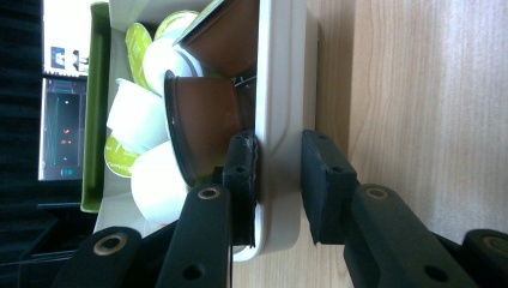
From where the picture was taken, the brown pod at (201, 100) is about 9.0 centimeters away.
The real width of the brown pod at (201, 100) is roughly 2.5 centimeters.
